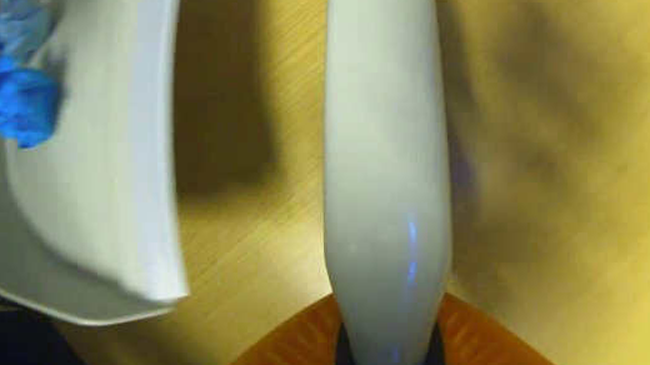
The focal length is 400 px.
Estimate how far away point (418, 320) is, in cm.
9.3
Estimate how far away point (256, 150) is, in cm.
18.6
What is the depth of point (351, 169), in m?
0.096
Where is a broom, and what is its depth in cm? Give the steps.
Position in the image: (385, 133)
Opposite edges: (325, 260), (450, 260)
Apparent span = 450 - 325 = 125 px
Physical span: about 3.1 cm
Depth = focal length * physical span / apparent span = 400 * 3.1 / 125 = 9.9 cm
